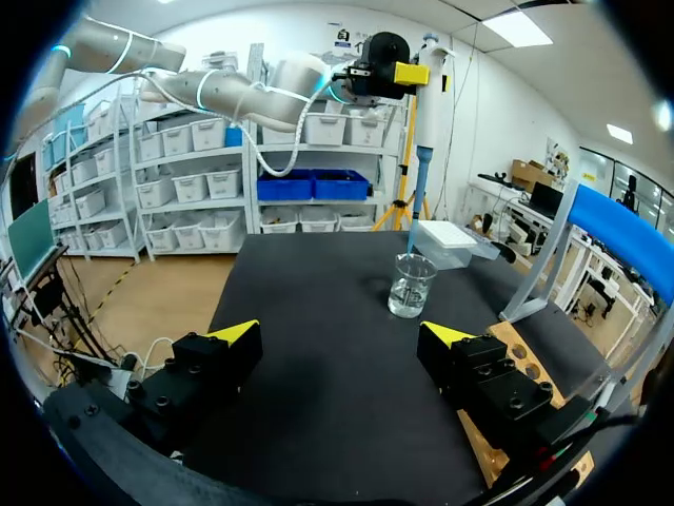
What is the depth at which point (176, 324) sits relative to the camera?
107.6cm

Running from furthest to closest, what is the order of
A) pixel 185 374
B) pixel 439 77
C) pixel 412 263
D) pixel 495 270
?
1. pixel 495 270
2. pixel 412 263
3. pixel 439 77
4. pixel 185 374

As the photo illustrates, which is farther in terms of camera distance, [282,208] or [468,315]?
[282,208]

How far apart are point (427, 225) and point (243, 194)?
1606 millimetres

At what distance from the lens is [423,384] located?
219mm

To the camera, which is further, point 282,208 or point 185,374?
point 282,208

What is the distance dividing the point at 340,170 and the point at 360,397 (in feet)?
6.855

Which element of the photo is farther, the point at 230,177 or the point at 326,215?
the point at 326,215

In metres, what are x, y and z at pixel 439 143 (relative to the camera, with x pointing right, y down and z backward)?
(1.089, -1.145, -2.112)

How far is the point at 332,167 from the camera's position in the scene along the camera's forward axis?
2.126m

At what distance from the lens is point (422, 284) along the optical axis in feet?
0.953

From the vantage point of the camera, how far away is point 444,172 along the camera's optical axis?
227.7 cm

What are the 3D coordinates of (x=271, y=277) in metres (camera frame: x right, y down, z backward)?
(-0.132, 0.057, -0.399)

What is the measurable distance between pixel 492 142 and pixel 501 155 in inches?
10.57

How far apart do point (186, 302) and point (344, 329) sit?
1492mm

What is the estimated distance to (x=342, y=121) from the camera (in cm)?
137.6

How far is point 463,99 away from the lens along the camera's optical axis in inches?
75.07

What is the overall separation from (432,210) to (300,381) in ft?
8.508

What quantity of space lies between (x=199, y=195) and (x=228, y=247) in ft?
1.672

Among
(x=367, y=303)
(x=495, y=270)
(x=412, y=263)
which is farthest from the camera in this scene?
(x=495, y=270)

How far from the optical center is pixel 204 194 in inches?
63.05

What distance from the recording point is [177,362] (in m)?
0.053

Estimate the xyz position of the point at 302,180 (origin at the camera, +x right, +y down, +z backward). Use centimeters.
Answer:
(-28.4, -48.3, -156.0)
